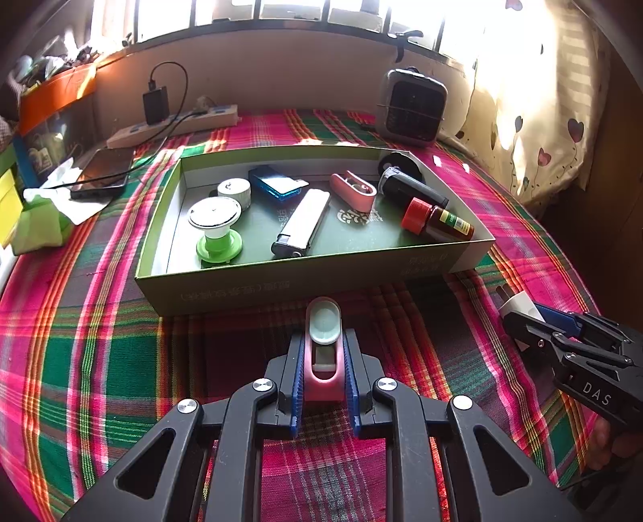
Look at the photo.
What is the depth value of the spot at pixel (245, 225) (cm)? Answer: About 18.1 cm.
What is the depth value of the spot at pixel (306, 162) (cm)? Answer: About 22.5 cm.
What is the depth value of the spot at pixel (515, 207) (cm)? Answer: About 30.1 cm.
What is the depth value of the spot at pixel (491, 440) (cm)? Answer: About 4.6 cm.
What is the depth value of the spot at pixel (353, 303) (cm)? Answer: About 15.0 cm.
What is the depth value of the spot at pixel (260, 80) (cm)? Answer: About 39.2 cm.
